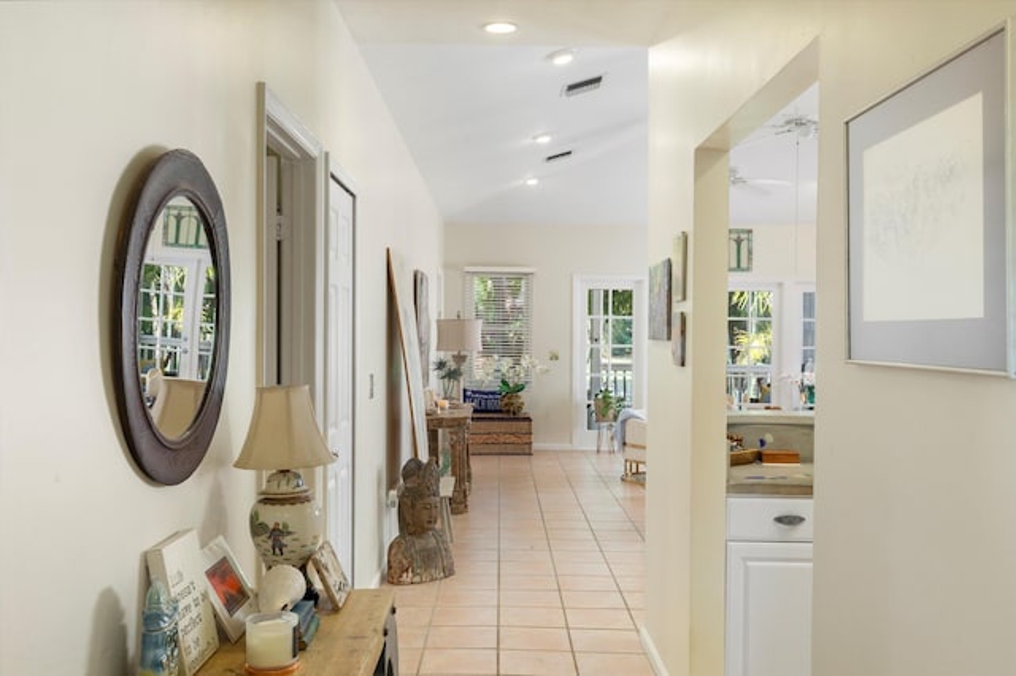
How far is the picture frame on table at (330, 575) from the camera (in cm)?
209.4
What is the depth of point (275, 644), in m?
1.629
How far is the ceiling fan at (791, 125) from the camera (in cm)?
498.8
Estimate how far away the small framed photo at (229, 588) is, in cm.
182.4
